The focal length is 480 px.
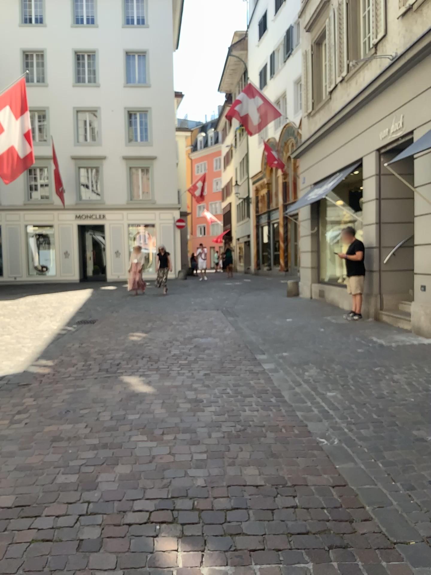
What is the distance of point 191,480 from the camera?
2668mm

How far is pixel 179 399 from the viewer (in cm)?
409

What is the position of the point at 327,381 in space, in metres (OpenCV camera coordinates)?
(1.07, 0.92, 4.57)

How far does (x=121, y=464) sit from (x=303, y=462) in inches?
43.3

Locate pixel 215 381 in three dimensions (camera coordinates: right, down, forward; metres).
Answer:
(-0.01, 0.93, 4.64)

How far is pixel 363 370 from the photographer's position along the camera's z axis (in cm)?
486

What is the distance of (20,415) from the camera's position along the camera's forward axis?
3.81 metres

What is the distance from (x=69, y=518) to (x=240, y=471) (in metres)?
0.97

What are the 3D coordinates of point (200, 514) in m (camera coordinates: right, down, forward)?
(-0.08, 1.12, 2.34)

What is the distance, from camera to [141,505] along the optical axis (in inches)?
94.9

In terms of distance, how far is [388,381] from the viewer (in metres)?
4.47

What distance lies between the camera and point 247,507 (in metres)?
2.40

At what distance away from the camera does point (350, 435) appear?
3.35 m

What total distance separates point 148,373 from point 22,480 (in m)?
2.29

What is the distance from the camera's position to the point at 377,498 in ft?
8.23
